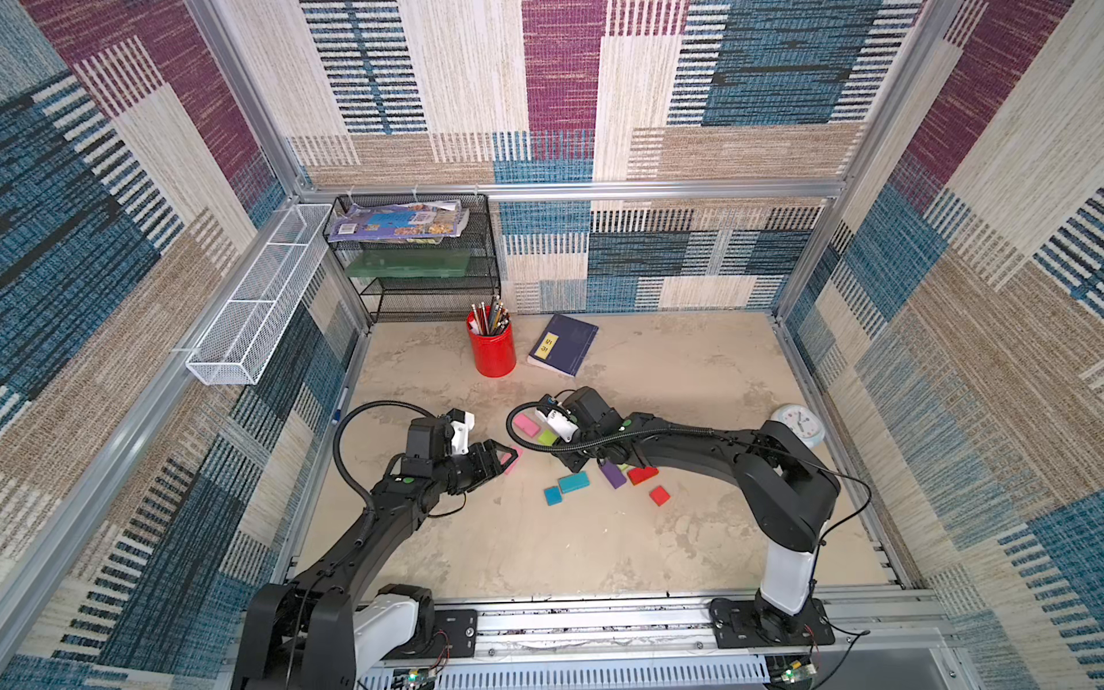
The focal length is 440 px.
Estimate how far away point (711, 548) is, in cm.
84.0
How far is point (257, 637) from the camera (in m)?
0.408
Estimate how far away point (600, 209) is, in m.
1.026
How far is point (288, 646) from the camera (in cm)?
45.0
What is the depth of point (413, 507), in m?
0.593
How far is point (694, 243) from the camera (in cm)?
111.2
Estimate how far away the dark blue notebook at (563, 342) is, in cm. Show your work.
Opposite edges: (538, 332), (588, 353)
True span ~ 14.9 cm
Span in the image = sqrt((588 - 538)**2 + (353 - 332)**2) = 54 px
Depth = focal length * true span / span in the image = 440 * 14.9 / 54 = 121.4 cm
